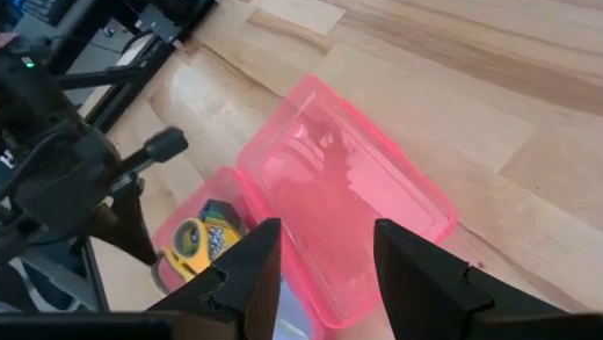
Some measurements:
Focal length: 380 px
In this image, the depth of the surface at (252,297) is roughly 0.064 m.
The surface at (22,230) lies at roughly 0.294 m from the camera.
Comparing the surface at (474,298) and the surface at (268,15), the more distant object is the surface at (268,15).
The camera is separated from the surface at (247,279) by 0.068 m.
